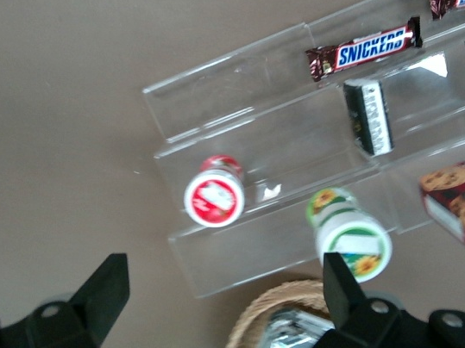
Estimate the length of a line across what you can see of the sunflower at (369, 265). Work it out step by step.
Physical size ≈ 1.9 cm
Opposite edges: (355, 265), (378, 265)
Apparent size = 378 - 355 = 23 px
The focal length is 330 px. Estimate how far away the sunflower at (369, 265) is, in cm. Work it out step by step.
Depth = focal length * physical size / apparent size = 330 * 1.9 / 23 = 27.3 cm
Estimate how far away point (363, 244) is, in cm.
26.1
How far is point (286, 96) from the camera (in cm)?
46.5
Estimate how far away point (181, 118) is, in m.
0.473
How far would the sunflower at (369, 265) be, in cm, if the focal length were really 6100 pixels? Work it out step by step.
Depth = focal length * physical size / apparent size = 6100 * 1.9 / 23 = 503.9 cm
